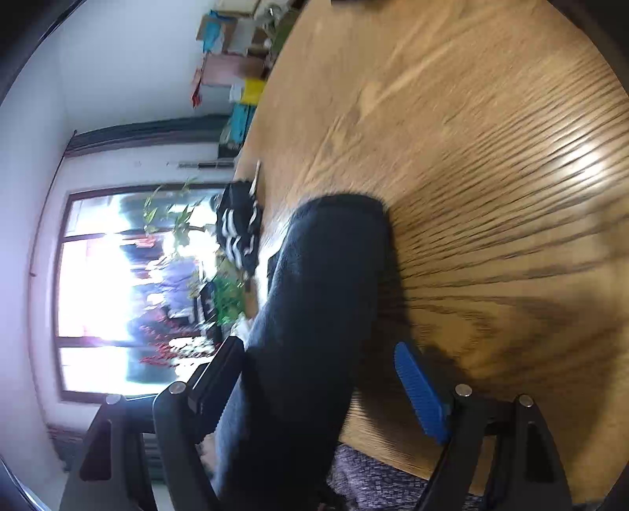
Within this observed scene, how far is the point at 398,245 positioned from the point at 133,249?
2949 millimetres

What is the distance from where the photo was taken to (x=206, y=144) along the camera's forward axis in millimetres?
2414

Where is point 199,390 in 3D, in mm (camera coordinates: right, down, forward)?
(-44, 43, 76)

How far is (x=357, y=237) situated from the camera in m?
0.142

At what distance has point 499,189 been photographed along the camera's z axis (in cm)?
8.7

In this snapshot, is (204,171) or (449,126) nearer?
(449,126)

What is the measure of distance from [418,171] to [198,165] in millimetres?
2855

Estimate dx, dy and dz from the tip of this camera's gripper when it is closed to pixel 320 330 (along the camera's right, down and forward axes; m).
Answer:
(0.001, -0.009, -0.009)

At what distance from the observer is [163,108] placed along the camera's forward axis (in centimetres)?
195.4

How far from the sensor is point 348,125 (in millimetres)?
190

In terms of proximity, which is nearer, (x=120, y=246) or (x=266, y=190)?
(x=266, y=190)

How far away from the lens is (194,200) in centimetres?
239.4

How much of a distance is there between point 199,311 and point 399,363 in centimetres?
70.7

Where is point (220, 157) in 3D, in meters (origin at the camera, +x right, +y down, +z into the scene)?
(-1.122, -1.382, 2.433)

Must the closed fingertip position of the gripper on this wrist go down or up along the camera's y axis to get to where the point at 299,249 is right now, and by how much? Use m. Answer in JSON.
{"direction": "up", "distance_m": 0.052}

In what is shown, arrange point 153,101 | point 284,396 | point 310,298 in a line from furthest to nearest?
1. point 153,101
2. point 310,298
3. point 284,396

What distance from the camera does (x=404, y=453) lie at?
0.145m

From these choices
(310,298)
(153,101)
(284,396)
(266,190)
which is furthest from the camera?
(153,101)

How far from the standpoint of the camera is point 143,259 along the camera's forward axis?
227.5 cm

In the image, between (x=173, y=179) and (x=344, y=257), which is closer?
(x=344, y=257)

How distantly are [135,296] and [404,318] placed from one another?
2.933 meters

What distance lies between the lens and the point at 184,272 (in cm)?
277.4

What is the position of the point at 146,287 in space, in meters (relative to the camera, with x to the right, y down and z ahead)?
(-1.971, 0.149, 2.300)

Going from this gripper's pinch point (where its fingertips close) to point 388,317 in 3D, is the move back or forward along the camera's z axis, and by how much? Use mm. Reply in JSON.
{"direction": "forward", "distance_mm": 37}

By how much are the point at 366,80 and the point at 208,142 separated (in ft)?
9.884

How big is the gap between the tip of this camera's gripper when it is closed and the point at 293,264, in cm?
4.7

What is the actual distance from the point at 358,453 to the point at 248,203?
0.480 meters
